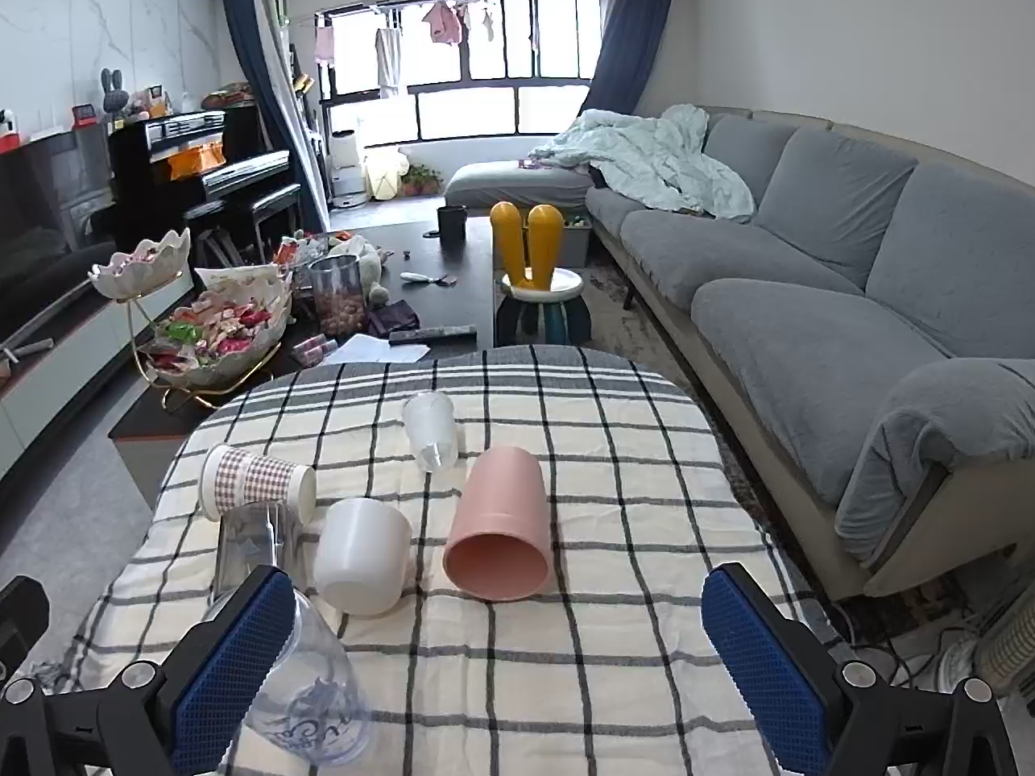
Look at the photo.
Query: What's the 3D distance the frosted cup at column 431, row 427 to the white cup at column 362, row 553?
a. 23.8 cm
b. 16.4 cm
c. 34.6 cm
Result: b.
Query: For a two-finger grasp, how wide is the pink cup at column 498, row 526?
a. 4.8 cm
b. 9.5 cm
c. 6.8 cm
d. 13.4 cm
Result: c.
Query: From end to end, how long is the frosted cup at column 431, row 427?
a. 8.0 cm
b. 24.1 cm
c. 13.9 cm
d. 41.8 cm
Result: a.
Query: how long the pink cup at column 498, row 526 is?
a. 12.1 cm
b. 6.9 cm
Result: a.
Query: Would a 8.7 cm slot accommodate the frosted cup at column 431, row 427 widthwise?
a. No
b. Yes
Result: b.
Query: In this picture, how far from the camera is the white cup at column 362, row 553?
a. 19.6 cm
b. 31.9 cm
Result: b.
